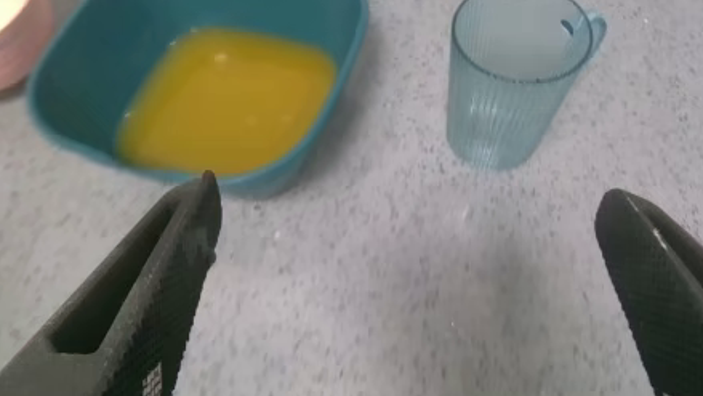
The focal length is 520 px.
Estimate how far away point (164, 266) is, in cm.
9.1
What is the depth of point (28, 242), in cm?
38.9
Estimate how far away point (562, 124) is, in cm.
41.3
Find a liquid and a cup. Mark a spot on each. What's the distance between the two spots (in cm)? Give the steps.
Liquid: pixel (234, 90), depth ~ 44.2 cm
Cup: pixel (526, 36), depth ~ 35.9 cm
Gap across the image ~ 22.3 cm
Depth gap = 44.2 - 35.9 = 8.3 cm
Straight-line distance = sqrt(gap across the image**2 + depth gap**2) = sqrt(22.3**2 + 8.3**2) = 23.8 cm
